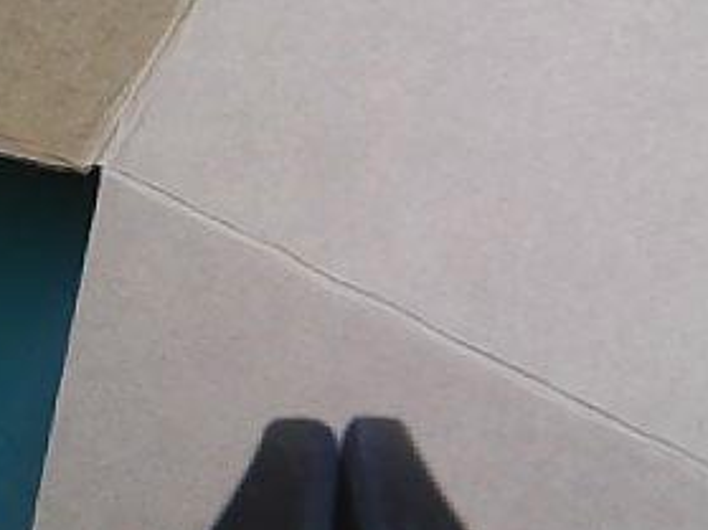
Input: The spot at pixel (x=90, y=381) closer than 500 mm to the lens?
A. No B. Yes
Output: B.
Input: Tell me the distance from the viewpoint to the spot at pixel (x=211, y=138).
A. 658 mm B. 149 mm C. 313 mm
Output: C.
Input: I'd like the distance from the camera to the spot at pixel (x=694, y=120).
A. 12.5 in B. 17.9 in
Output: A.
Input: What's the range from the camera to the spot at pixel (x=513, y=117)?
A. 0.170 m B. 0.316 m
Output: B.
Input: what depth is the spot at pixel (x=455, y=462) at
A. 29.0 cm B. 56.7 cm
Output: A.
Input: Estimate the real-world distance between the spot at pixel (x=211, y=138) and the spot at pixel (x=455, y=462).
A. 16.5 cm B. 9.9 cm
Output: B.
